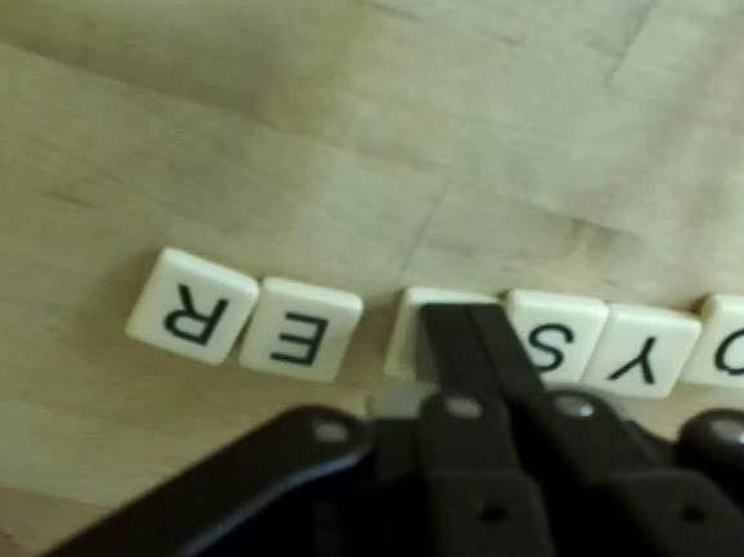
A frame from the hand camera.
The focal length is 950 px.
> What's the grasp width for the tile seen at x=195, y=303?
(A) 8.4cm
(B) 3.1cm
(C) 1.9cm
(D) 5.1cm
(C)
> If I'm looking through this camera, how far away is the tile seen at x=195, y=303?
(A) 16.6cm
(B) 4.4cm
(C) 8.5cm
(A)
